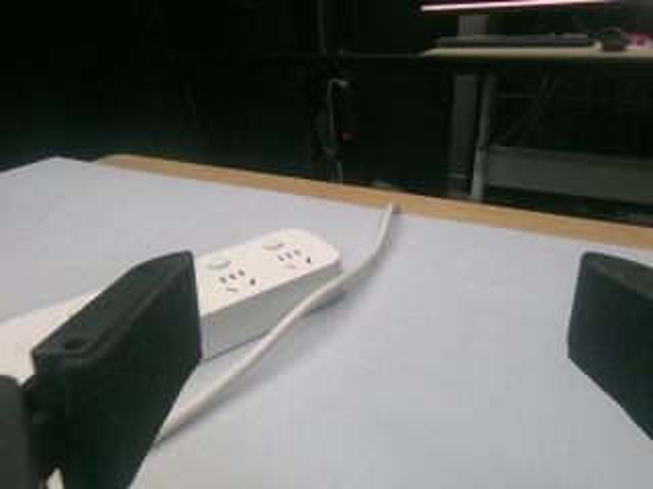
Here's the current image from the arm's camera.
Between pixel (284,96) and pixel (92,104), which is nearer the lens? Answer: Pixel (92,104).
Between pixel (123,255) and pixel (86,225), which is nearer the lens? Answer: Pixel (123,255).
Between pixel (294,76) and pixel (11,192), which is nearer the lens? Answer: Pixel (11,192).
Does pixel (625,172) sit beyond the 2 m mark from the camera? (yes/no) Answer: no
